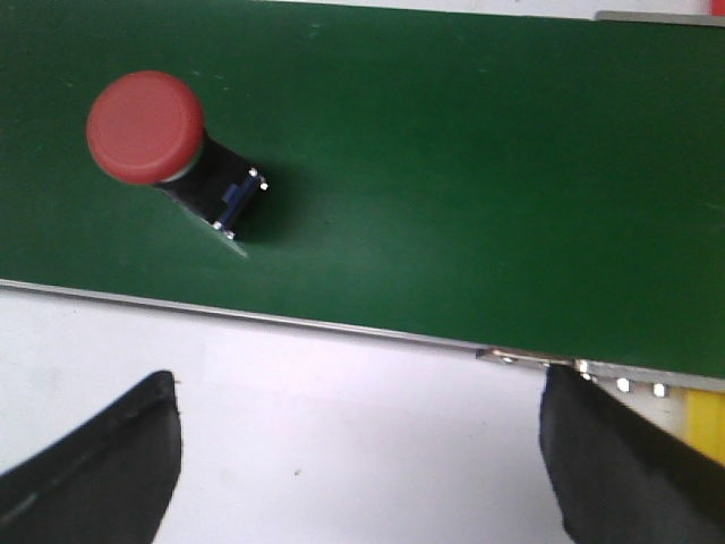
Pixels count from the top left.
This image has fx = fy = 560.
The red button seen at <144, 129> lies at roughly 6.7 in from the camera.
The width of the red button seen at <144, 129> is 1.4 in.
